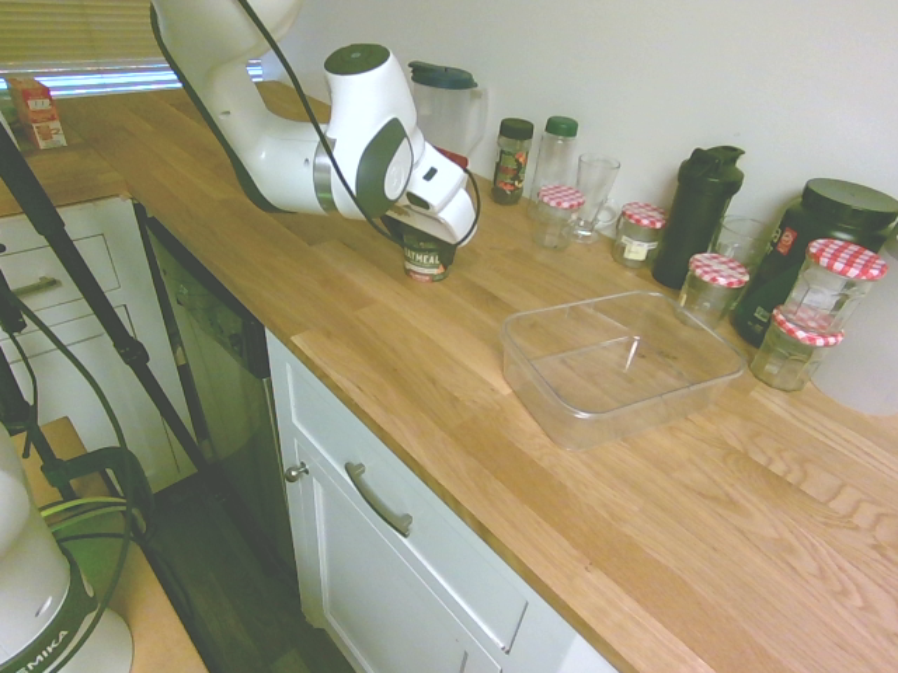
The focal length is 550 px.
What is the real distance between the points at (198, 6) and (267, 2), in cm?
4.2
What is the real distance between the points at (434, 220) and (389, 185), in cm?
15.2
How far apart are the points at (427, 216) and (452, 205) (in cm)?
5.0
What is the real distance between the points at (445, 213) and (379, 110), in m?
0.16
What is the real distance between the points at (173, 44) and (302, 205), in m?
0.19
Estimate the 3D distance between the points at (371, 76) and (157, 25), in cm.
18.9
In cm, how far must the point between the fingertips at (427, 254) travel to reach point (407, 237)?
4.2
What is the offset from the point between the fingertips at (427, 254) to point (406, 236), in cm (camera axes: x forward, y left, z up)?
0.2, 3.3, 2.9
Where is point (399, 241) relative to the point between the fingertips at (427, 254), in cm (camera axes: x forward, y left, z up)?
-0.5, 4.3, 1.9
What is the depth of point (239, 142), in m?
0.54
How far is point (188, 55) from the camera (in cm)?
41.5
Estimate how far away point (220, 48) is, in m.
0.39
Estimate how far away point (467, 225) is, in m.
0.71
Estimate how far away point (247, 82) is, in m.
0.51
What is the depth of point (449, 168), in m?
0.67
